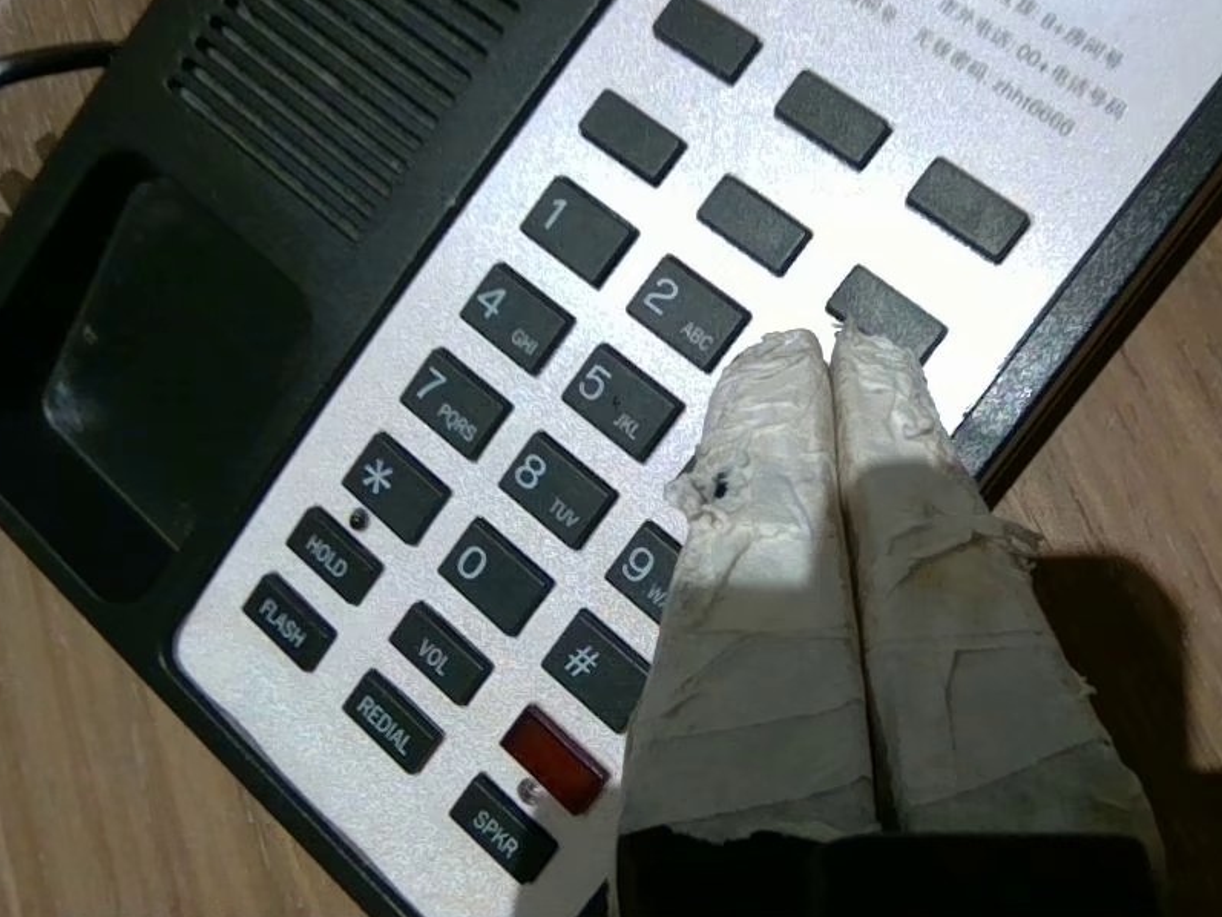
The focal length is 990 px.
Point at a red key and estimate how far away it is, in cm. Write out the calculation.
Pixel: (569, 773)
Endpoints: (513, 722), (595, 798)
Span in the image = √((595 − 513)² + (798 − 722)²) = 112 px
Physical span ≈ 1.5 cm
Distance = focal length × physical span / span in the image = 990 × 1.5 / 112 = 13.3 cm
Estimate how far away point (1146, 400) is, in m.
0.169
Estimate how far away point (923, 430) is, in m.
0.098
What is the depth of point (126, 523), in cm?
16.9
